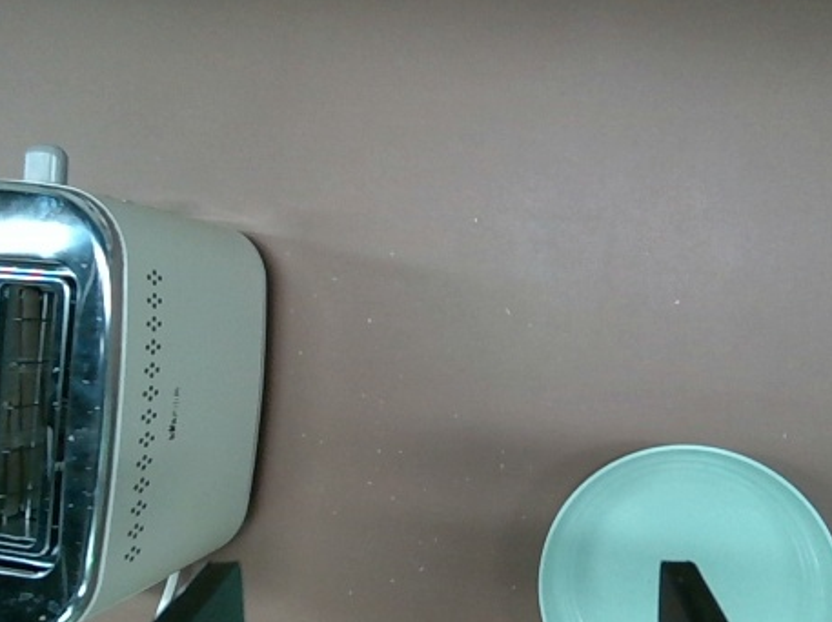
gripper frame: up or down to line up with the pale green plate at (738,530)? down
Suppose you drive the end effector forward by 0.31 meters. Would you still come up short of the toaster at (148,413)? no
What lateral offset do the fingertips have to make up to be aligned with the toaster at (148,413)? left: 0.189 meters
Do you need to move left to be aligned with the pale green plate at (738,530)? no
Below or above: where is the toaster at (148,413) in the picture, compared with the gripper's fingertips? above
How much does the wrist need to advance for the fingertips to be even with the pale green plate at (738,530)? 0.303 meters
